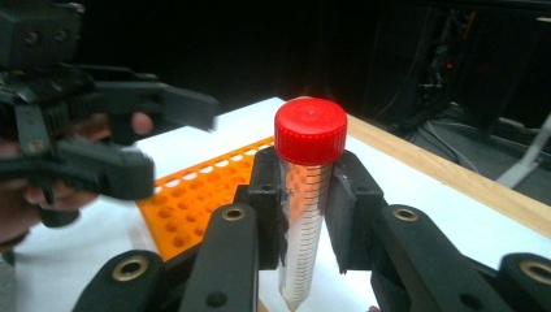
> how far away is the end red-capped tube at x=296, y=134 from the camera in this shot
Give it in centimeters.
7.3 cm.
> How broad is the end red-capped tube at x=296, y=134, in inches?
0.8 in.
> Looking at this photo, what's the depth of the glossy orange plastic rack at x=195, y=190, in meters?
0.332 m.
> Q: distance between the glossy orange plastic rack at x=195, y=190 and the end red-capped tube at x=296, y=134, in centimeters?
28.1 cm.
